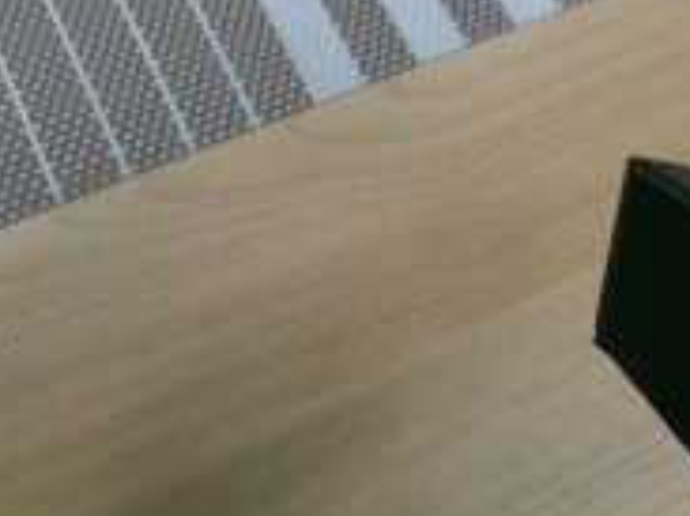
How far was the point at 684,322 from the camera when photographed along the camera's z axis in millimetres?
94

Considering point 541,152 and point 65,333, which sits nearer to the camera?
point 65,333

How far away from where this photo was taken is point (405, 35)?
16.3cm

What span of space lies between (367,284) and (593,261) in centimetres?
4.3

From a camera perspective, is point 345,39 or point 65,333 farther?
point 345,39

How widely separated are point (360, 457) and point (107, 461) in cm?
4.1

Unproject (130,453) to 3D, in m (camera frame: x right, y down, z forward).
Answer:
(-0.035, 0.032, 0.129)

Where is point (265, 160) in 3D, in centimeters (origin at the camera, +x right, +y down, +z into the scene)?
(-1.5, -1.8, 14.9)

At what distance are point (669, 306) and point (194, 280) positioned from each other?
0.076 meters

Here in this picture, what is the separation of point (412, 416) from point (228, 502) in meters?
0.034

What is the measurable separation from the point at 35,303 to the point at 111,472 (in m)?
0.031

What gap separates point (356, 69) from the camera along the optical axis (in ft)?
0.519

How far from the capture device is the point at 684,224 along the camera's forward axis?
9.4 cm

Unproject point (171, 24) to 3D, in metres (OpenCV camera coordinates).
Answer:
(-0.034, -0.045, 0.153)

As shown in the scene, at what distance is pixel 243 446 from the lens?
0.438 ft

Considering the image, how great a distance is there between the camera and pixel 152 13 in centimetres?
15.3

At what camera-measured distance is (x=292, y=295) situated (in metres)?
0.143

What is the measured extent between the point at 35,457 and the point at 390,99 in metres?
0.090

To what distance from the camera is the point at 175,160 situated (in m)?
0.146

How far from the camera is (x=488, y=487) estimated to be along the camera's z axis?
140mm
